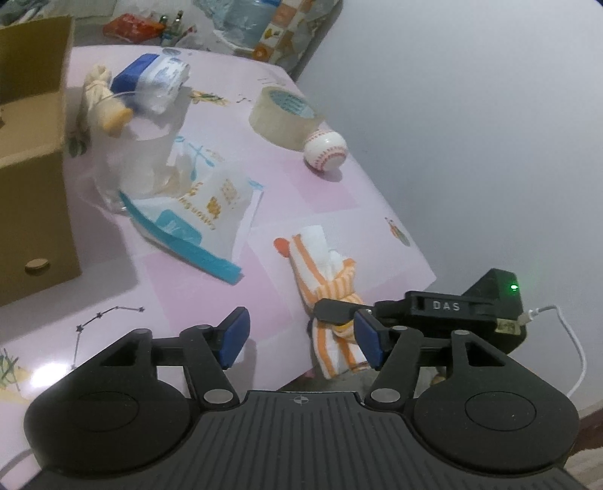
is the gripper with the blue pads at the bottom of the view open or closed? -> it's open
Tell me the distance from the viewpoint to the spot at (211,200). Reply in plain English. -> It's roughly 21.3 centimetres from the lens.
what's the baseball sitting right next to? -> the roll of tape
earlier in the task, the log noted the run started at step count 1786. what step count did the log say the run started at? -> the log said it started at step count 1786.
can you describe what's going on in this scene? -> a table with a pink and white patterned cover has a cardboard box, a clear cup, a white and blue packet, a roll of tape and a baseball on it. a black gripper with blue pads reaches in from the bottom, and another black device marked das is at the right by an orange and white striped item. there's a plain pale wall to the right and some clutter at the back.
